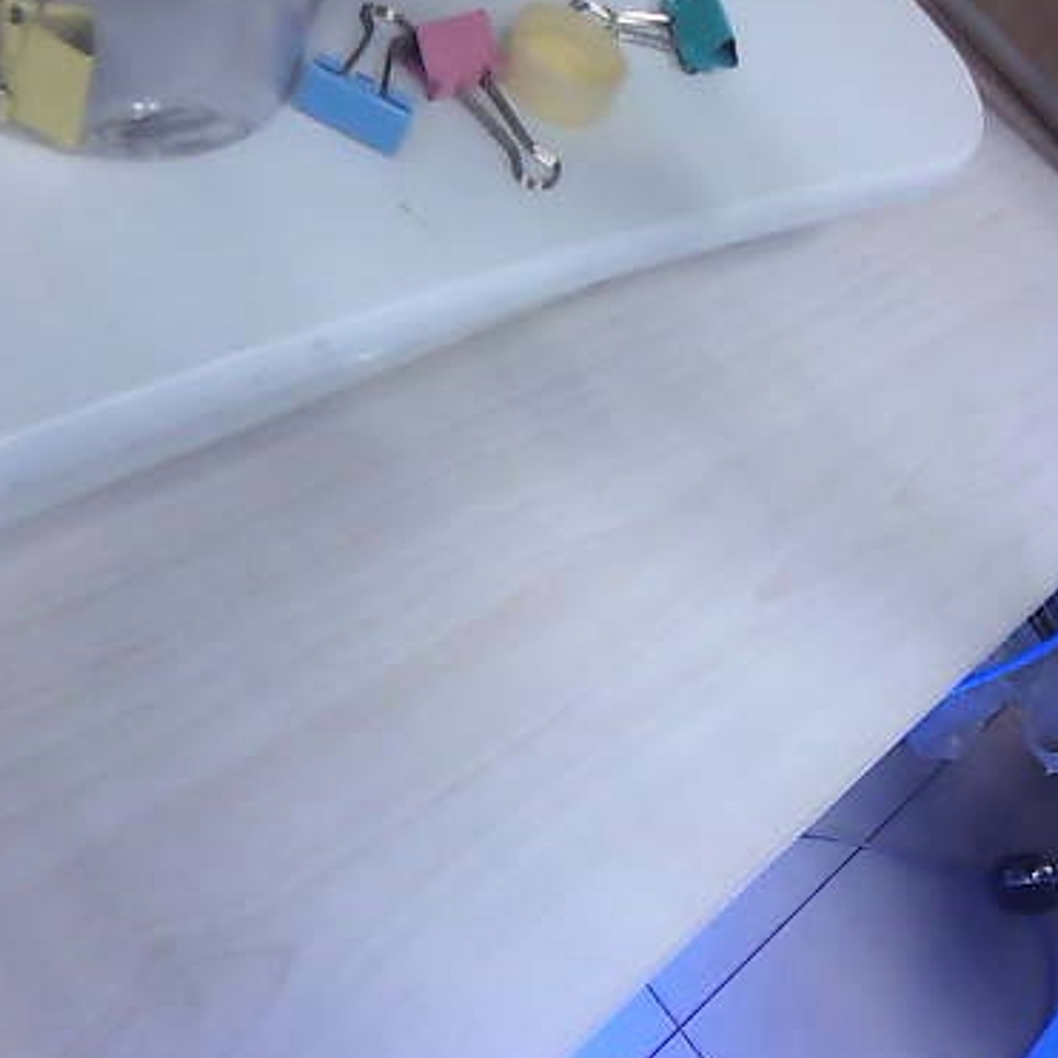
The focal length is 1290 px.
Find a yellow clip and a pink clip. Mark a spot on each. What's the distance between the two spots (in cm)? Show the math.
Yellow clip: pixel (41, 49), depth ≈ 26.5 cm
Pink clip: pixel (460, 41), depth ≈ 32.7 cm
Difference in the image plane ≈ 8.4 cm
Depth difference = 32.7 - 26.5 = 6.2 cm
Distance = √(difference in the image plane² + depth difference²) = √(8.4² + 6.2²) = 10.4 cm
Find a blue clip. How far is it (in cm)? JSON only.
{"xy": [340, 98], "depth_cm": 30.2}
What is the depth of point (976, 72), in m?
0.586
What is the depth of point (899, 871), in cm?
128.6
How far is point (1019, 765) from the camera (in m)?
1.432
